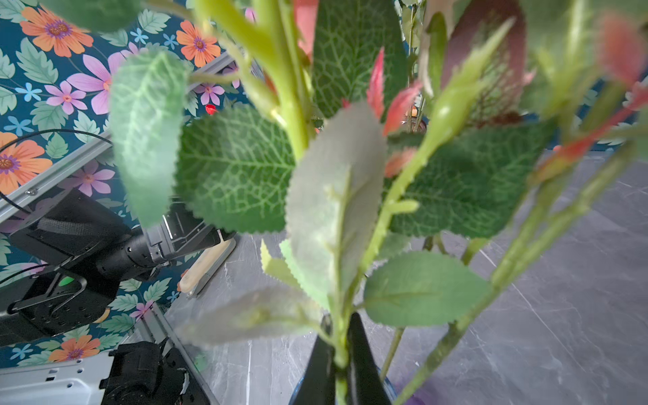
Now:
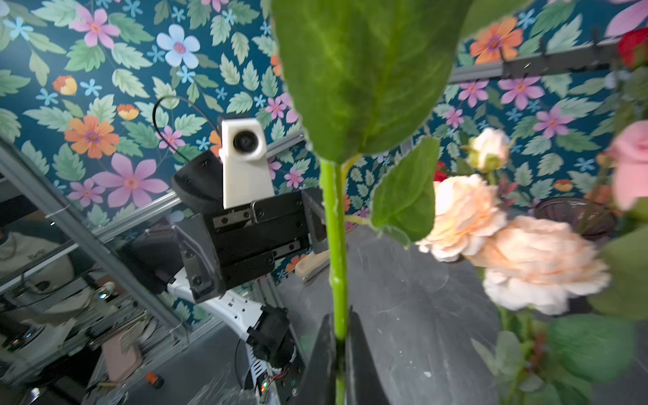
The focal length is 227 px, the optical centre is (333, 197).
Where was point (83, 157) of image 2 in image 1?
out of view
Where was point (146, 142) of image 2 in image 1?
out of view
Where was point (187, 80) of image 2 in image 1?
out of view
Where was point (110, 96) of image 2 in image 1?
out of view
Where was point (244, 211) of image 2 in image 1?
moved
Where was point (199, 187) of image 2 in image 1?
moved
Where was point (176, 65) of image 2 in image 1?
out of view
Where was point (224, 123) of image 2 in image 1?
moved
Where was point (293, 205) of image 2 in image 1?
moved
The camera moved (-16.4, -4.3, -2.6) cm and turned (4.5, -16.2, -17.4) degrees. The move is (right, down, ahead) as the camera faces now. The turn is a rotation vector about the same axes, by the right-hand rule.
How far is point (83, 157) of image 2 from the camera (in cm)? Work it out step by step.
Same point in image 1: out of view, so can't triangulate
Depth ≈ 53.8 cm
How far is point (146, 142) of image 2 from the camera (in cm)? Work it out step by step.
Same point in image 1: out of view, so can't triangulate
Depth ≈ 58.0 cm
